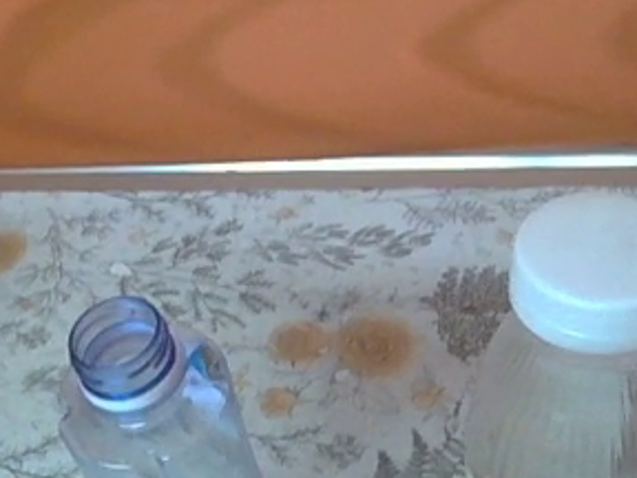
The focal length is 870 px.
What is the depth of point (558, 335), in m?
0.21
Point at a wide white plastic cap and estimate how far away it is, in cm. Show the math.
Pixel: (598, 260)
Opposite edges: (599, 193), (599, 352)
Size in pixels = 352 - 193 = 159 px
True size ~ 4.0 cm
Distance from the camera = focal length * true size / size in pixels = 870 * 4.0 / 159 = 21.9 cm
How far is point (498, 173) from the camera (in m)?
0.52
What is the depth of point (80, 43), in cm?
57.0
